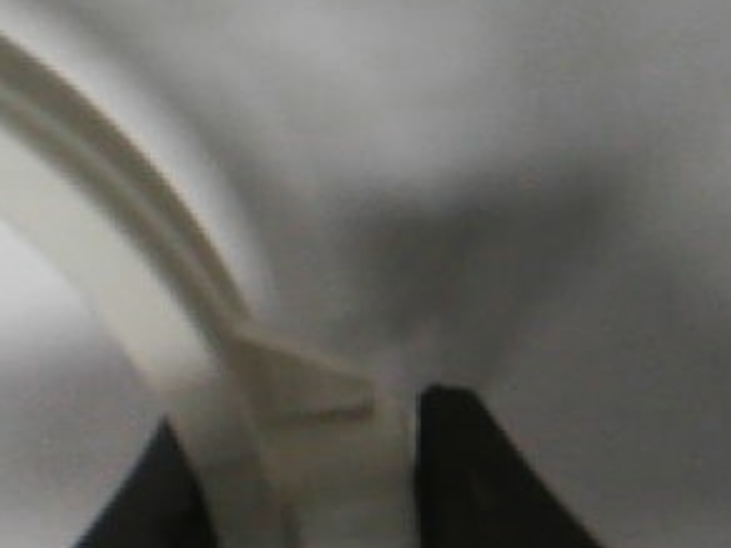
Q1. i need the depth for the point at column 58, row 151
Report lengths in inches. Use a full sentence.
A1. The estimated depth of the point at column 58, row 151 from the camera is 4 inches.

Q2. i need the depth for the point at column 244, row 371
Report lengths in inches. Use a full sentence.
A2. The estimated depth of the point at column 244, row 371 from the camera is 4 inches.

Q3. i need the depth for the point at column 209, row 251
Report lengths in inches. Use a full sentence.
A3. The estimated depth of the point at column 209, row 251 from the camera is 4 inches.

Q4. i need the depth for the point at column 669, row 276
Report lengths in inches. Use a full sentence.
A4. The estimated depth of the point at column 669, row 276 from the camera is 5 inches.

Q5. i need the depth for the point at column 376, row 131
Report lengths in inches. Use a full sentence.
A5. The estimated depth of the point at column 376, row 131 from the camera is 5 inches.

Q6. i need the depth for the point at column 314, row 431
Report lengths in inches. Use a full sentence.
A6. The estimated depth of the point at column 314, row 431 from the camera is 4 inches.

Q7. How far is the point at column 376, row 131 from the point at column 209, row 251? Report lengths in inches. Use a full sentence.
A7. The straight-line distance between the point at column 376, row 131 and the point at column 209, row 251 is 1 inch.

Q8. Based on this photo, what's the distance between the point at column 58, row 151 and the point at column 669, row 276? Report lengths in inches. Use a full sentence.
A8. A straight line from the point at column 58, row 151 to the point at column 669, row 276 would be 3 inches long.

